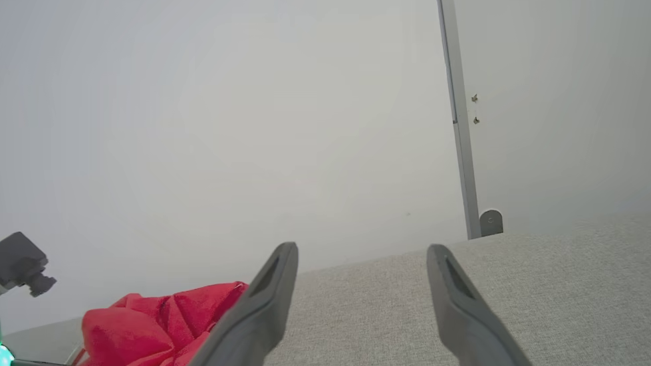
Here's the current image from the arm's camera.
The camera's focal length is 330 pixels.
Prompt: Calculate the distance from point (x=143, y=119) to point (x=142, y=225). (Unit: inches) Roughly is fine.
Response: 8in

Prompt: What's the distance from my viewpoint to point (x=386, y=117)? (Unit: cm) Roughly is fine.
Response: 53cm, roughly.

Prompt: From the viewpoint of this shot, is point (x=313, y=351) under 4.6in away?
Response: no

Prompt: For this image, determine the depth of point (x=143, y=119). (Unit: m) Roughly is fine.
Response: That's 0.56m.

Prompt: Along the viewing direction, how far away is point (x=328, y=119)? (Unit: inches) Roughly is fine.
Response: Depth: 21in.

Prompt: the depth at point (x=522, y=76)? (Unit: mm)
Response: 551mm from the camera.

